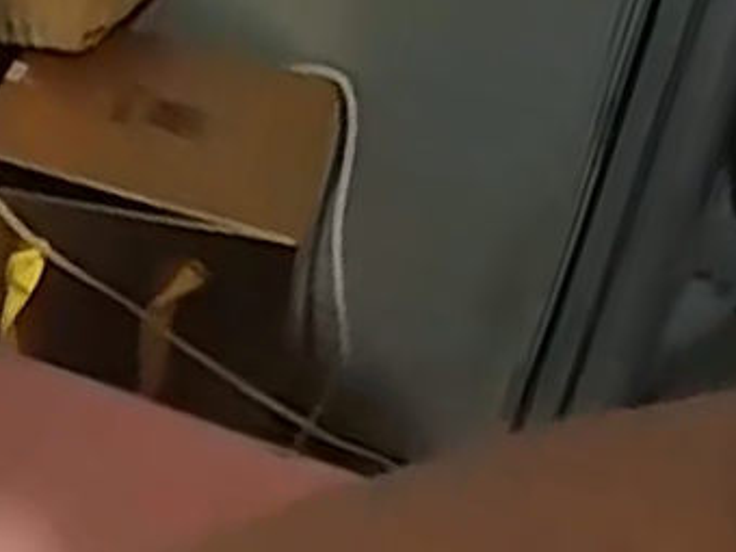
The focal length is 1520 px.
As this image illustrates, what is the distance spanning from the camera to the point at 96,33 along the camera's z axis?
0.98m

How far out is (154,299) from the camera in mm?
911

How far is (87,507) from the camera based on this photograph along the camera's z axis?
15.68 inches

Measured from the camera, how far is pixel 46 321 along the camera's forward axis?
92.3 cm

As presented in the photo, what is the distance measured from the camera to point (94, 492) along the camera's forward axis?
40.1 centimetres

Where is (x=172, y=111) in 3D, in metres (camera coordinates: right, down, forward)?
(-0.126, -0.105, 0.972)

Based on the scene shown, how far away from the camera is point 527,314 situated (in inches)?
53.87

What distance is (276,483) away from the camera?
407mm

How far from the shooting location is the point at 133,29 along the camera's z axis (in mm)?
1051

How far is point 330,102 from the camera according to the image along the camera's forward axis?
1043 mm
